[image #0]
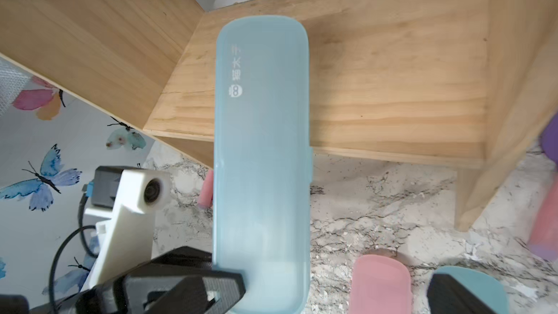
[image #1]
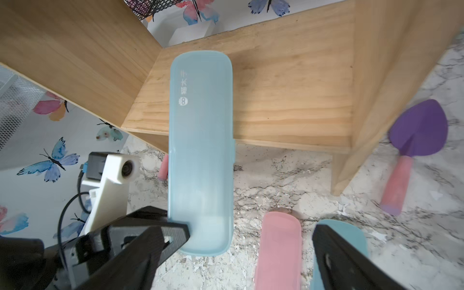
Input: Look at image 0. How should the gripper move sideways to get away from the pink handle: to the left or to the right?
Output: left
